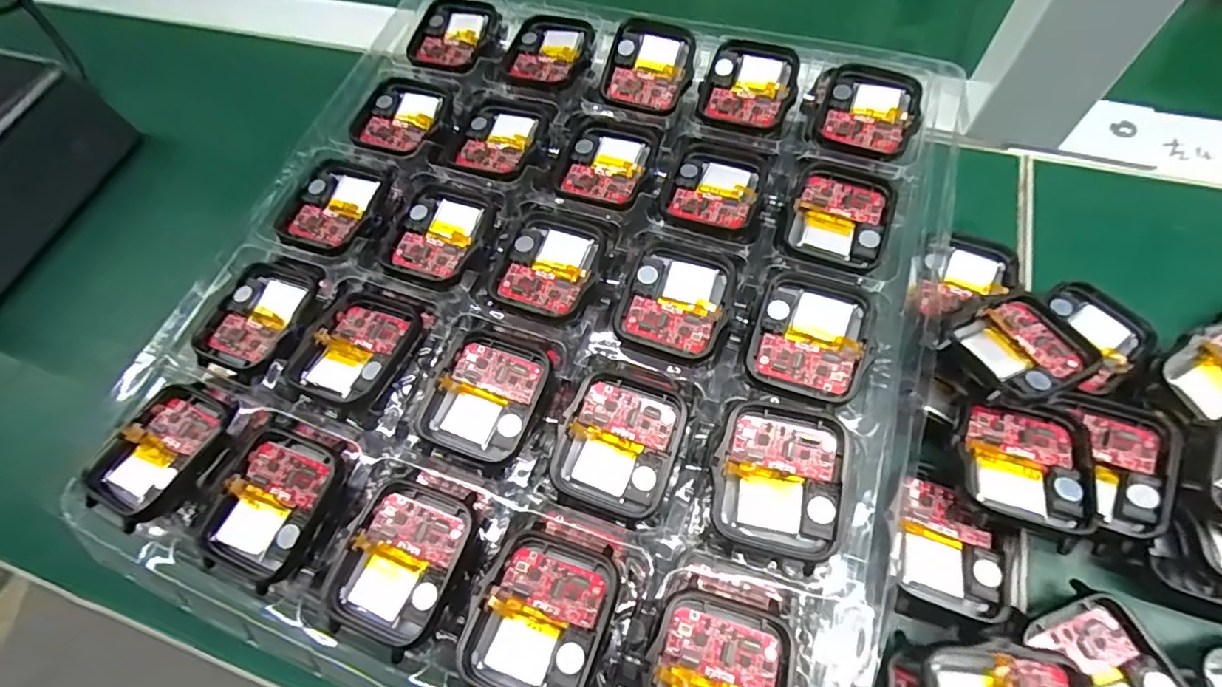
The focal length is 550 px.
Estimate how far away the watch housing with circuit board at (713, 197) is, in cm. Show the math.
Opposite edges: (672, 179), (760, 198)
Physical size: about 3.6 cm
Size in pixels = sqrt((760 - 672)^2 + (198 - 179)^2) = 90 px
Distance = focal length * physical size / size in pixels = 550 * 3.6 / 90 = 22.0 cm
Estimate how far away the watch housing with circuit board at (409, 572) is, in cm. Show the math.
Opposite edges: (437, 491), (364, 636)
Physical size: about 4.8 cm
Size in pixels = sqrt((437 - 364)^2 + (636 - 491)^2) = 162 px
Distance = focal length * physical size / size in pixels = 550 * 4.8 / 162 = 16.3 cm
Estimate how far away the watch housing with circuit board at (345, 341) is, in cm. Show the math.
Opposite edges: (394, 296), (322, 401)
Physical size: about 4.5 cm
Size in pixels = sqrt((394 - 322)^2 + (401 - 296)^2) = 127 px
Distance = focal length * physical size / size in pixels = 550 * 4.5 / 127 = 19.5 cm
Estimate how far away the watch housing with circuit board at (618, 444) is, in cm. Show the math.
Opposite edges: (643, 373), (603, 512)
Physical size: about 4.6 cm
Size in pixels = sqrt((643 - 603)^2 + (512 - 373)^2) = 145 px
Distance = focal length * physical size / size in pixels = 550 * 4.6 / 145 = 17.4 cm
